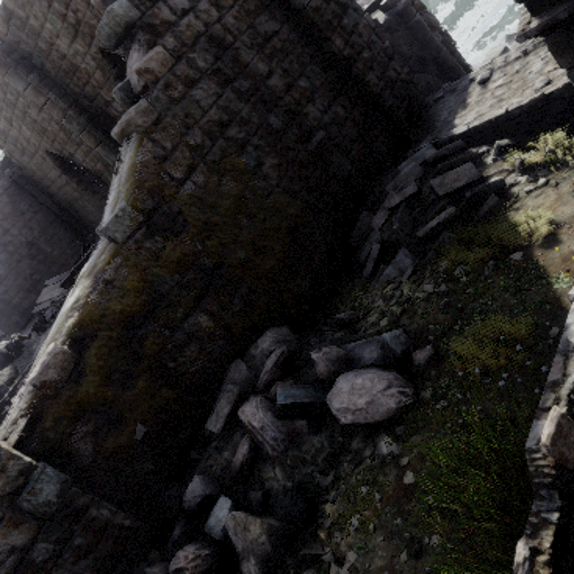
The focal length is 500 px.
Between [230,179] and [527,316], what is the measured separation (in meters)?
4.91

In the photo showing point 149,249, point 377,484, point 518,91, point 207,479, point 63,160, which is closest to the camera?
point 377,484

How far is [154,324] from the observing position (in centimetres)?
703

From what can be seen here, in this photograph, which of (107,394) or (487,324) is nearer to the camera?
(487,324)

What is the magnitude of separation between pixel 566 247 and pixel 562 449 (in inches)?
136

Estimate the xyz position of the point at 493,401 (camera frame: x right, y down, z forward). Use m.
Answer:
(1.99, 1.08, 4.87)

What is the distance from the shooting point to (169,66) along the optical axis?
7588mm

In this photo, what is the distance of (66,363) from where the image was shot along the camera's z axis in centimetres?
638

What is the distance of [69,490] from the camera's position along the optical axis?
235 inches

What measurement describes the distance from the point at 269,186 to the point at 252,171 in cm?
40

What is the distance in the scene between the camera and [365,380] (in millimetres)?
5791

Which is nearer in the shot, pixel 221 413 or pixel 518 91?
pixel 221 413

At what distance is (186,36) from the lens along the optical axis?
7833mm

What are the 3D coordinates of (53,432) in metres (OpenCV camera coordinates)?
(-2.78, 1.71, 6.19)

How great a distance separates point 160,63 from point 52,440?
5.49 m

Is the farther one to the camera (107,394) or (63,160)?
(63,160)

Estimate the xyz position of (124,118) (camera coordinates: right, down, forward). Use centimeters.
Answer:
(-238, -249, 721)

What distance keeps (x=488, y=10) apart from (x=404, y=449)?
23.2 m

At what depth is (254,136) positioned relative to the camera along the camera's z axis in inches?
331

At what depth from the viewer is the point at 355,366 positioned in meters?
6.39

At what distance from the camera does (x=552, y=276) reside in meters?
5.60

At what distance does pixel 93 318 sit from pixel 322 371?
10.0 ft

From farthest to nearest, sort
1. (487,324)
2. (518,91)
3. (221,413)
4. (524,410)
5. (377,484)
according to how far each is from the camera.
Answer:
(518,91)
(221,413)
(487,324)
(377,484)
(524,410)
